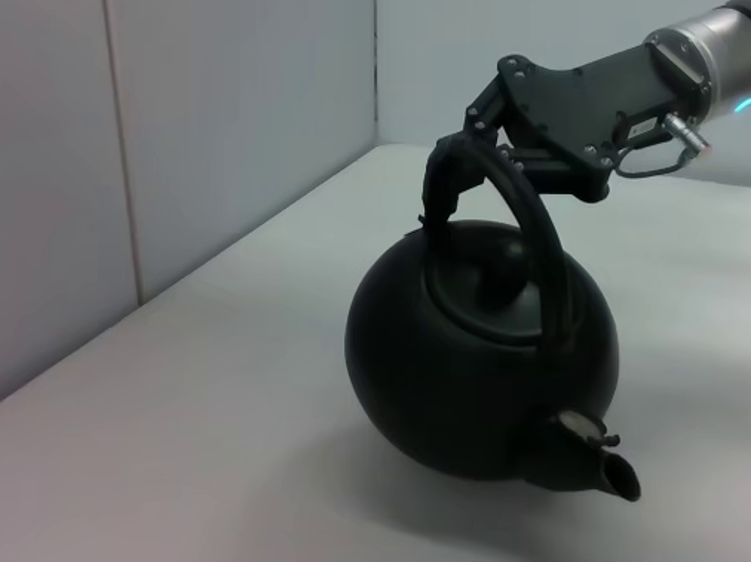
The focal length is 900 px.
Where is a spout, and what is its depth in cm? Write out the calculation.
Position in the image: (567, 457)
Opposite edges: (579, 489), (589, 420)
Apparent size = sqrt((589 - 579)^2 + (489 - 420)^2) = 70 px
Real size ≈ 2.8 cm
Distance from the camera = focal length * real size / apparent size = 900 * 2.8 / 70 = 36.0 cm
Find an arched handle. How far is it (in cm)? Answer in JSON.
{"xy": [451, 178], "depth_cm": 39.9}
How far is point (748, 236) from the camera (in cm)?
75.5
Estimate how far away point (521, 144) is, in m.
0.42
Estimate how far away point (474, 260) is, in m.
0.41
